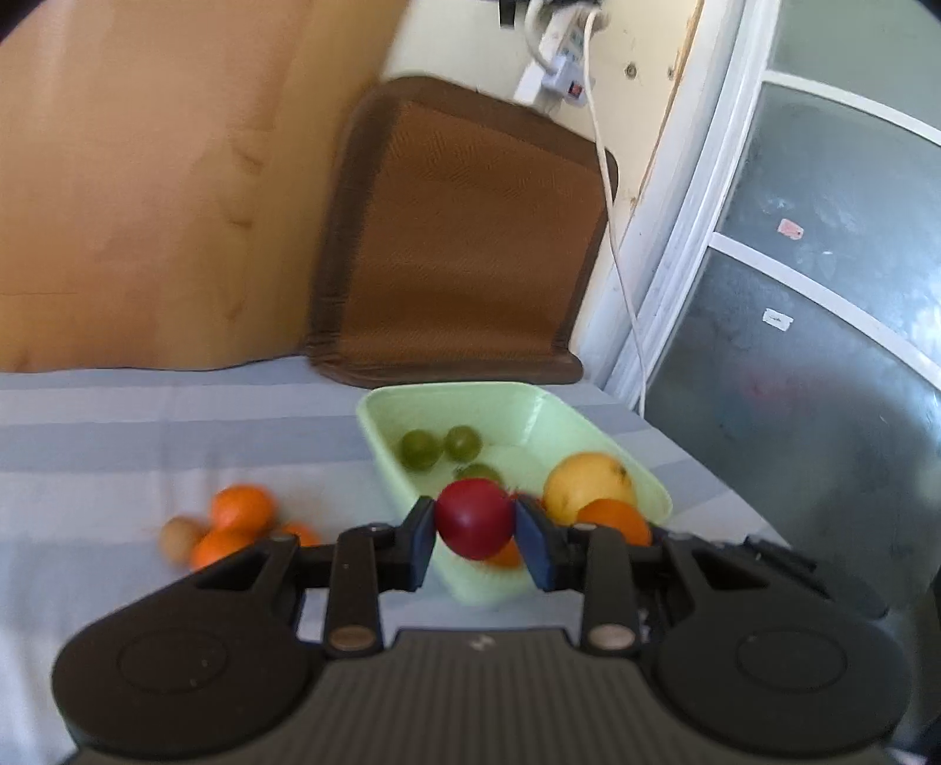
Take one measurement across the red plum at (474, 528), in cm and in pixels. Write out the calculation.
Actual size ≈ 2.9 cm
Edges: (474, 478), (474, 560)
Size in the image = 560 - 478 = 82 px
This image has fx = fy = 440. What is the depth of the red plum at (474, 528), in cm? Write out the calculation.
Depth = focal length * actual size / size in the image = 440 * 2.9 / 82 = 15.6 cm
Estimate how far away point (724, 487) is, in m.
0.412
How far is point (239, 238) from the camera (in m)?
0.312
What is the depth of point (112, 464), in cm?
20.5
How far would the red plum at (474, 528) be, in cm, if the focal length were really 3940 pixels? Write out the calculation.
Depth = focal length * actual size / size in the image = 3940 * 2.9 / 82 = 139.3 cm
